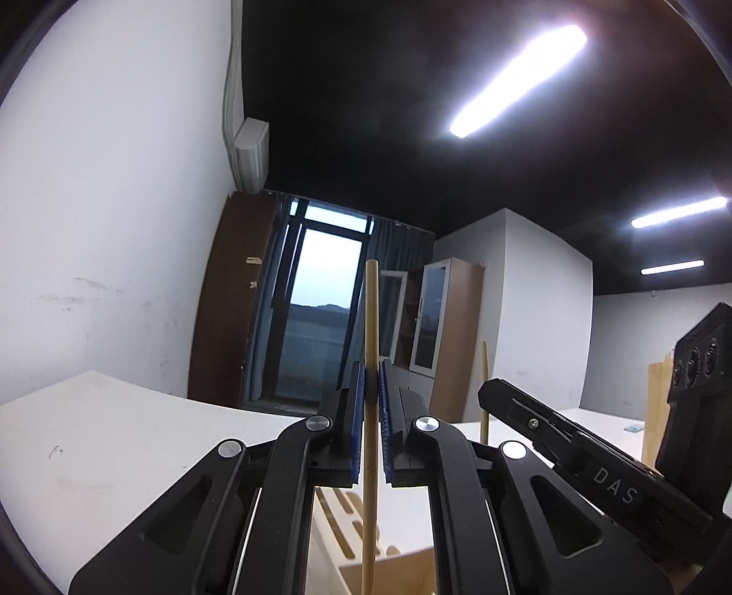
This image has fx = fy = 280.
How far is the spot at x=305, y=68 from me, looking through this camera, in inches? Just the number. 48.6
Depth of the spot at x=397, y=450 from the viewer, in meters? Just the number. 0.070
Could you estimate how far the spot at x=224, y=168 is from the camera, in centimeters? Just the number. 162.6
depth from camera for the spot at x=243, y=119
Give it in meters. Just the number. 1.567
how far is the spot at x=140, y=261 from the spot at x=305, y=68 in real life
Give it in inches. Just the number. 56.1
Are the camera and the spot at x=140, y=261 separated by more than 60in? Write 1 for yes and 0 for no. 0
